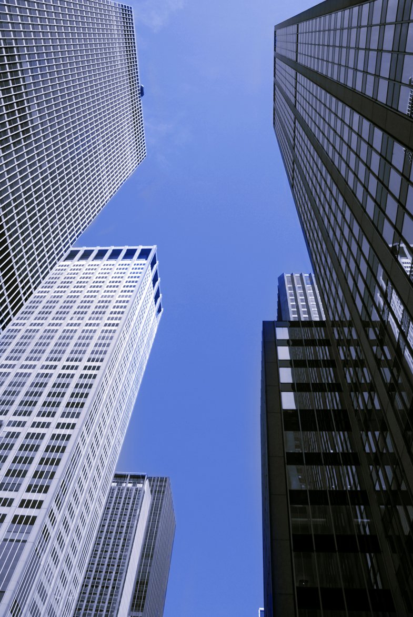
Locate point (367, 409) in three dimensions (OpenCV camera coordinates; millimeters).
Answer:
(10673, 6714, 33000)

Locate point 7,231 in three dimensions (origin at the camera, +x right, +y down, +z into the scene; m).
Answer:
(-28.39, -10.93, 71.06)

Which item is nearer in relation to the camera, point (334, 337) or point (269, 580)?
point (269, 580)

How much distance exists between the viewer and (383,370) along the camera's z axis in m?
29.0

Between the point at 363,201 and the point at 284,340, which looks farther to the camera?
the point at 284,340

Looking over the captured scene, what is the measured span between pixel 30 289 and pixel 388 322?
63.9 meters

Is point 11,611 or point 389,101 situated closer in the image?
point 389,101

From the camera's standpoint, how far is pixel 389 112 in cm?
2777

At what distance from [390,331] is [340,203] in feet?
57.9

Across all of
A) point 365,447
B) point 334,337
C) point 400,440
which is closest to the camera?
point 400,440

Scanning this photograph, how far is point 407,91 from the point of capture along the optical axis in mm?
24672

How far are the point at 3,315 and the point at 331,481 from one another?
52.9 m

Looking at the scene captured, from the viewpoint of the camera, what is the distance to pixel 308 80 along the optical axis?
6262 centimetres

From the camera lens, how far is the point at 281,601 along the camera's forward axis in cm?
3209

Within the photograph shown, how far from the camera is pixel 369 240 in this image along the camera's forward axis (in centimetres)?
3209

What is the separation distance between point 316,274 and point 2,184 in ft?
148

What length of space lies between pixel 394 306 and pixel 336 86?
2557 cm

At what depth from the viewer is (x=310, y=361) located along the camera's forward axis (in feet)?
170

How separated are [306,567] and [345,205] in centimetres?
2695

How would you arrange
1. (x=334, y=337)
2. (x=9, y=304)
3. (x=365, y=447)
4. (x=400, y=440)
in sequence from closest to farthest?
1. (x=400, y=440)
2. (x=365, y=447)
3. (x=334, y=337)
4. (x=9, y=304)

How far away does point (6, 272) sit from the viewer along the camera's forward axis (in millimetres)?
72000

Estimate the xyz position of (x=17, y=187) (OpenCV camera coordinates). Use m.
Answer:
(-28.03, -17.92, 73.88)

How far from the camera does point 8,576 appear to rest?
79.6 metres
